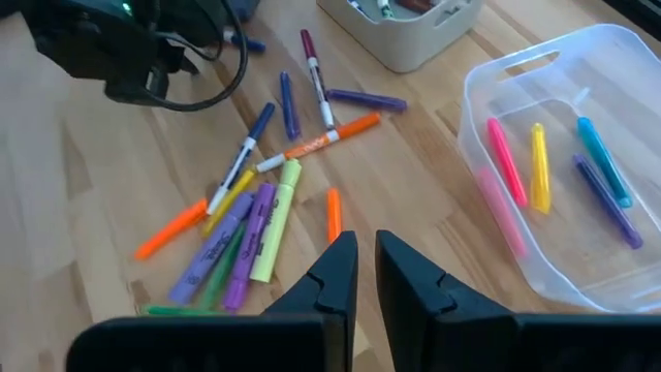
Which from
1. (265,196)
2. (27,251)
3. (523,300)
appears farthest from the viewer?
(27,251)

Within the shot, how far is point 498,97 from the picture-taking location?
34.2cm

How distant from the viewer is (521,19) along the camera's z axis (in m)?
0.371

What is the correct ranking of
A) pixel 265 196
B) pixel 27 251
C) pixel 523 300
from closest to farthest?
pixel 523 300 < pixel 265 196 < pixel 27 251

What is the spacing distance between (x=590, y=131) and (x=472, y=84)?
13.2 centimetres

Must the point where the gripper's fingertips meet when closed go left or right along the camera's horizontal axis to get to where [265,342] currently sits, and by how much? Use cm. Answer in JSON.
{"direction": "left", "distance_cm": 1.8}

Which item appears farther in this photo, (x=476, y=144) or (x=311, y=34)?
(x=311, y=34)

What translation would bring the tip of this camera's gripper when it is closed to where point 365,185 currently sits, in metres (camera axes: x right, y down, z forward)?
(0.018, -0.020, 0.221)

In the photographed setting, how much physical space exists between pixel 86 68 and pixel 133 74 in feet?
0.110

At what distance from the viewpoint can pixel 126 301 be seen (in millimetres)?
322

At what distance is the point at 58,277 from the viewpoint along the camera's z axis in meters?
0.340

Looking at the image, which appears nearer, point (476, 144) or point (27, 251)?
point (476, 144)

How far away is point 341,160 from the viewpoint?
0.343 metres

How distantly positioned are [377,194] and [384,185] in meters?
0.012

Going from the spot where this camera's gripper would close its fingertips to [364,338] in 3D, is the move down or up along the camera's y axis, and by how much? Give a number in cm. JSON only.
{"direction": "down", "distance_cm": 11.0}

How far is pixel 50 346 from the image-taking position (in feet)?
1.037

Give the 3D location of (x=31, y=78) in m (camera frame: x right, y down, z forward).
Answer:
(-0.406, -0.145, 0.443)

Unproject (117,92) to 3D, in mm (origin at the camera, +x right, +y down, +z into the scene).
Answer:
(-204, -88, 310)

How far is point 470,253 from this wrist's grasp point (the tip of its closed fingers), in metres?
0.219

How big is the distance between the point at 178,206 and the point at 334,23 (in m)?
0.278

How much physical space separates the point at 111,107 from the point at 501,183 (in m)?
0.441

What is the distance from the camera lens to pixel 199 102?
367 millimetres

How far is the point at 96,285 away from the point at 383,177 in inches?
12.02

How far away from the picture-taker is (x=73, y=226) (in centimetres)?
35.8

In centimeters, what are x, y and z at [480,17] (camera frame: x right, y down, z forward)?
(16.5, -19.3, 38.0)

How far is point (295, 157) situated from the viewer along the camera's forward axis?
34.8 centimetres
